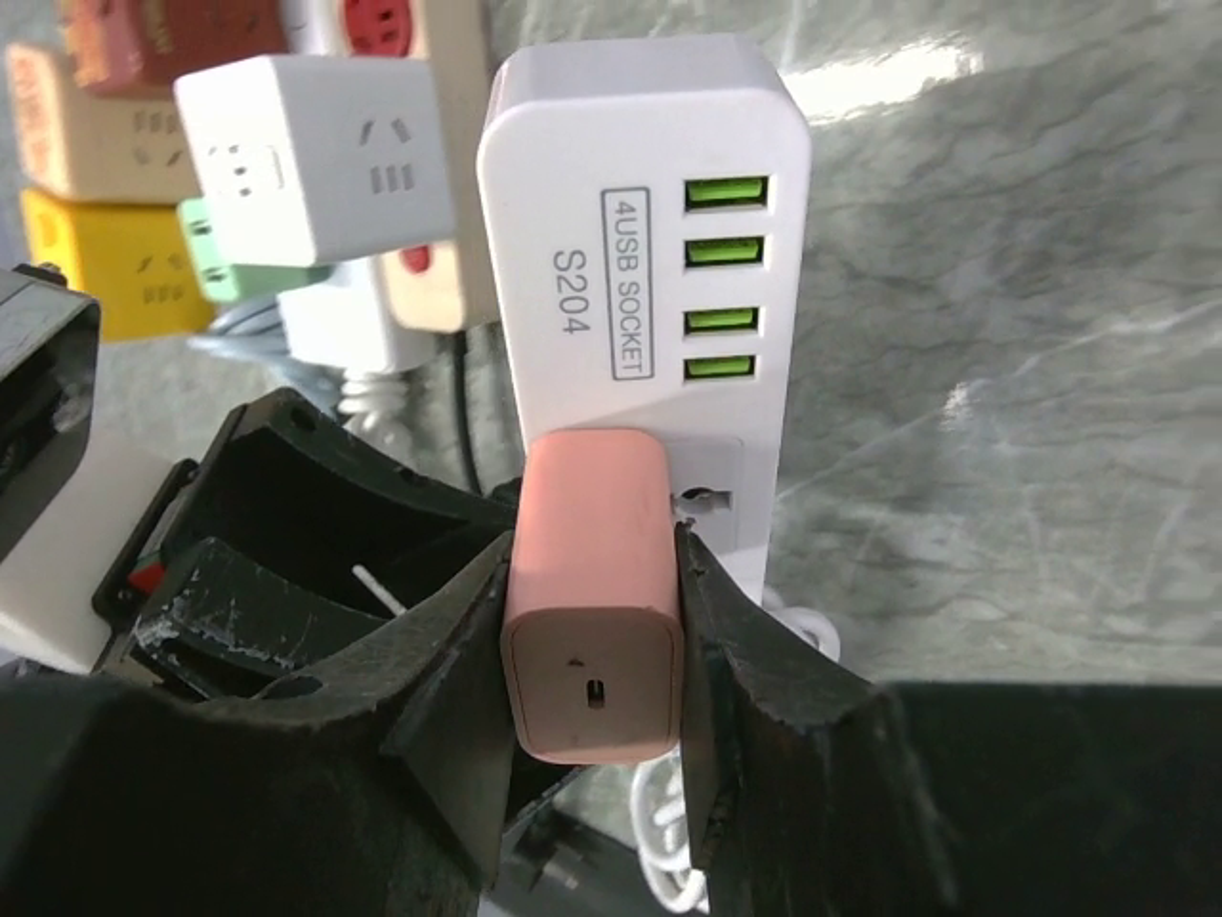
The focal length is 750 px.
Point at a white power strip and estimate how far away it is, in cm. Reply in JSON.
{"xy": [646, 161], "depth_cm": 11.2}
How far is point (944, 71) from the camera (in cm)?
19.2
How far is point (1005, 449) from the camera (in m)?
0.216
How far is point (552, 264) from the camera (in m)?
0.121
